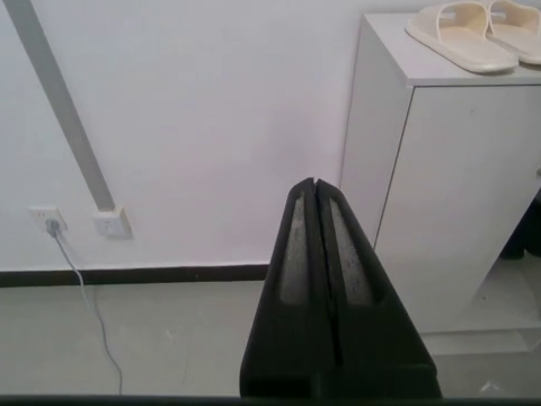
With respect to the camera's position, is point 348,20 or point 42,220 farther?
point 42,220

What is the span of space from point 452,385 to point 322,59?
93.4 centimetres

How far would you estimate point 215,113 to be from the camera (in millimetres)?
814

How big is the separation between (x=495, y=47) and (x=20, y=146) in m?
0.953

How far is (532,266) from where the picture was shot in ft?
3.141

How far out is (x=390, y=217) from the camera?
62.7 centimetres

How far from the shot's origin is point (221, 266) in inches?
44.71

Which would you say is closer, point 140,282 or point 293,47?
point 293,47

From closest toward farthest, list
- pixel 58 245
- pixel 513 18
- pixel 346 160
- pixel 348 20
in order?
pixel 513 18 < pixel 348 20 < pixel 346 160 < pixel 58 245

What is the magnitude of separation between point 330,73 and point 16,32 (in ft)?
1.978

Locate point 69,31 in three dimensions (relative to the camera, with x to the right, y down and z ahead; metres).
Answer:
(-0.379, -0.324, 0.698)

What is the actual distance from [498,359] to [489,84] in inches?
36.41

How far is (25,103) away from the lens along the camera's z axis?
77.9cm

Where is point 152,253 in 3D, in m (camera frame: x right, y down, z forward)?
(-0.351, 0.149, 1.096)

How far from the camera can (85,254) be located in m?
1.085

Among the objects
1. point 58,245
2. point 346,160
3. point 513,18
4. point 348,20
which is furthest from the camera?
point 58,245

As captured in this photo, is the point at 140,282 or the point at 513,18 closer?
the point at 513,18

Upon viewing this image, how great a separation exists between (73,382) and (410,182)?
99.7 centimetres

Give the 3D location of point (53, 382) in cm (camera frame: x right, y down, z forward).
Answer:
(-58.1, 48.2, 98.1)

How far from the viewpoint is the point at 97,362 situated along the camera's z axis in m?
1.015

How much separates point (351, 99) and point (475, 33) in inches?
11.19

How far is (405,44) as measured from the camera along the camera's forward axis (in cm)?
55.5

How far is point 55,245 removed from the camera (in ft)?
3.460
